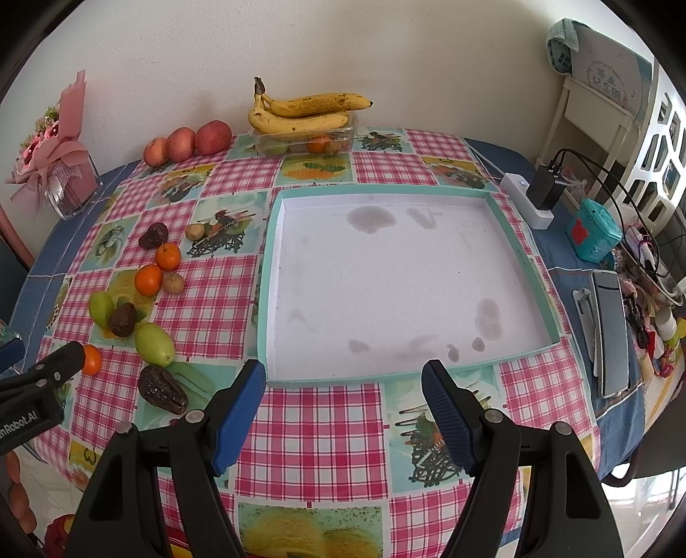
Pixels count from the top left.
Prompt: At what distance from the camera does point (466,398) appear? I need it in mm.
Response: 78mm

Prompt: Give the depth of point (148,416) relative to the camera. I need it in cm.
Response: 18.7cm

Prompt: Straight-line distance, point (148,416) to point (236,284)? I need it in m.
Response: 0.174m

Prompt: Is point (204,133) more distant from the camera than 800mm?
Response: no

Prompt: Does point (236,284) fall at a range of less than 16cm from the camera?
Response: no

